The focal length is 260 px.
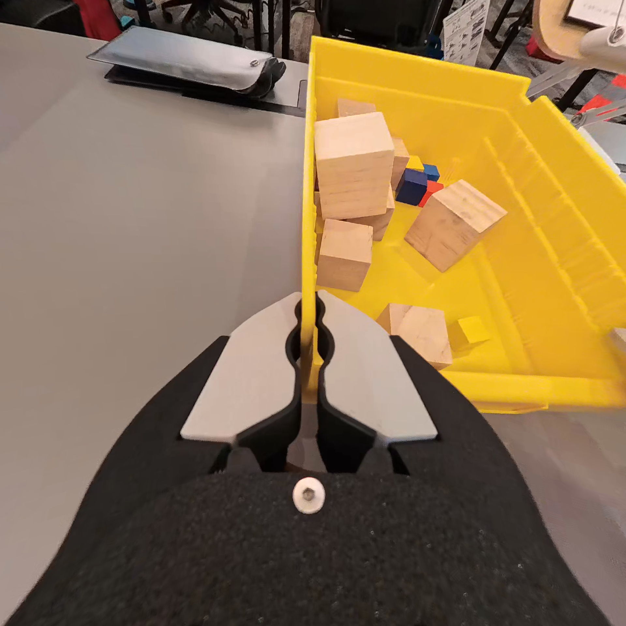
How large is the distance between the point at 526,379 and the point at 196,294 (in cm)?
22.7

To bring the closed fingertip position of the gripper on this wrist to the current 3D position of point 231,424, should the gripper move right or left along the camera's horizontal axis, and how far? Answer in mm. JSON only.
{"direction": "left", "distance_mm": 19}

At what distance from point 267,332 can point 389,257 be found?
186 mm

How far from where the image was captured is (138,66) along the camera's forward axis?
0.321m

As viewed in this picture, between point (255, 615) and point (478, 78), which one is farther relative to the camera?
point (478, 78)

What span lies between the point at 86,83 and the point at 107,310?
13.51 inches

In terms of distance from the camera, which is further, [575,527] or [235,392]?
[575,527]

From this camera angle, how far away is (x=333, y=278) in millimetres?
212

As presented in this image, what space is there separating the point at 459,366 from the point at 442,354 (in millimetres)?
55

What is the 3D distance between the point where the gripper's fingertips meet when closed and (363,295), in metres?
0.092

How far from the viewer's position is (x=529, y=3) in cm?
115.0

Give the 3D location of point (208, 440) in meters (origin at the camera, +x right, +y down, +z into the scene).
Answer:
(-0.025, 0.030, 0.062)

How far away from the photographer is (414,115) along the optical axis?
27.4cm

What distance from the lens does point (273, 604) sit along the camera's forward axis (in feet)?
0.123

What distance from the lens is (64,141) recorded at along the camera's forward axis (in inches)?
10.57

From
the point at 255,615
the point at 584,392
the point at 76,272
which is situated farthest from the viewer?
the point at 76,272

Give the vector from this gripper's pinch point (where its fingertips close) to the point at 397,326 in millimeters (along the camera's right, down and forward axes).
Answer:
(56, 18, 25)

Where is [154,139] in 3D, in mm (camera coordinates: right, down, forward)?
(-176, -192, 291)

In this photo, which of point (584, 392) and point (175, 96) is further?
point (175, 96)

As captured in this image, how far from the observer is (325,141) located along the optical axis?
18.0cm

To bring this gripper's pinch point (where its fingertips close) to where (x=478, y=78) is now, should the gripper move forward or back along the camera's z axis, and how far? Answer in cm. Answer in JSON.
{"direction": "forward", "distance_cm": 10.5}

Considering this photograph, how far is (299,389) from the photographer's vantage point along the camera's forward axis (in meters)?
0.075

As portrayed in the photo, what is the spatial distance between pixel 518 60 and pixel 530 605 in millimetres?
4539

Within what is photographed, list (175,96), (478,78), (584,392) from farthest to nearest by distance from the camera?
1. (175,96)
2. (478,78)
3. (584,392)

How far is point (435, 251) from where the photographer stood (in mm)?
242

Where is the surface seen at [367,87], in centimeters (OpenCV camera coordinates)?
(5.3, -21.7, 25.3)

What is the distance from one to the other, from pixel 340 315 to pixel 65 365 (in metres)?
0.183
